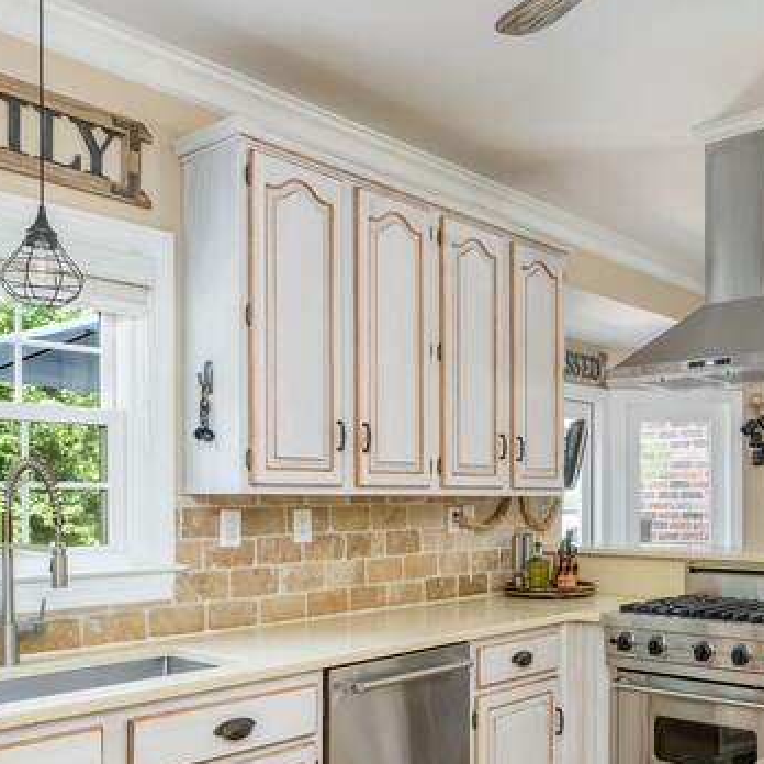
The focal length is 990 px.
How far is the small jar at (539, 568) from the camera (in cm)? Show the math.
Edges: (538, 541), (538, 590)
Physical size ~ 20.3 cm
Size in the image = 590 - 541 = 49 px
Distance = focal length * physical size / size in the image = 990 * 20.3 / 49 = 410.1 cm
